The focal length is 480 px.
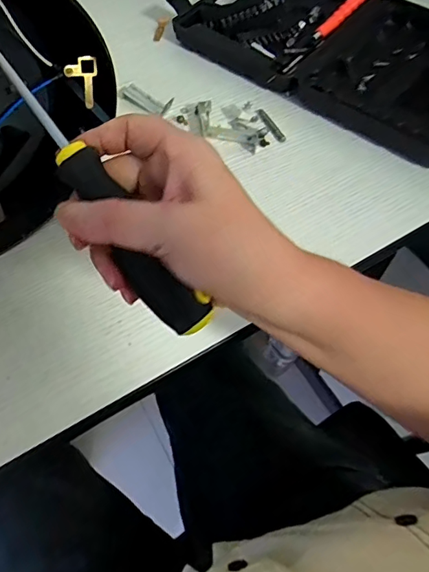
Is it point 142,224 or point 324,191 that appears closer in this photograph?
point 142,224

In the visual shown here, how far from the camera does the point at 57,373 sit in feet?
1.198

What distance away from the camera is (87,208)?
209 millimetres

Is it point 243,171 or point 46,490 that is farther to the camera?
point 46,490

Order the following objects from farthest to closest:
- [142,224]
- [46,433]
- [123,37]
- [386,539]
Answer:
1. [123,37]
2. [46,433]
3. [386,539]
4. [142,224]

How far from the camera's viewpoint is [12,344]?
0.369 metres

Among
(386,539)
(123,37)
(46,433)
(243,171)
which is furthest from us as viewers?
(123,37)

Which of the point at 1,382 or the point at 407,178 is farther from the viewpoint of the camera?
the point at 407,178

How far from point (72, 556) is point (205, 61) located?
0.536m

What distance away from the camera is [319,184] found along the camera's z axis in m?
0.452

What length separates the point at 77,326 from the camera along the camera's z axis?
1.236ft

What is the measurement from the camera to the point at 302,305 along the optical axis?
0.746ft

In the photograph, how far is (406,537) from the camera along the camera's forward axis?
0.913 ft

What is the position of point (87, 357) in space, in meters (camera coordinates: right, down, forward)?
(-0.096, 0.052, 0.371)

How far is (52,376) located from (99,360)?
0.116 feet

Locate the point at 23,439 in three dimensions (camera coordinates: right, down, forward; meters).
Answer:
(-0.131, 0.102, 0.343)

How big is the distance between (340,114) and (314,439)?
351 millimetres

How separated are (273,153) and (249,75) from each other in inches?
4.31

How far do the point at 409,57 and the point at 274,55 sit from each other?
15.9 cm

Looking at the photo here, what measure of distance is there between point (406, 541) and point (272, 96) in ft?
1.293

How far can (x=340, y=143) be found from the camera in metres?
0.473

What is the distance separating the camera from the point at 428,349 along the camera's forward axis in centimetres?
28.7

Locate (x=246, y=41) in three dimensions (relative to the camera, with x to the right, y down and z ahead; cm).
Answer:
(3.8, -27.8, 51.1)
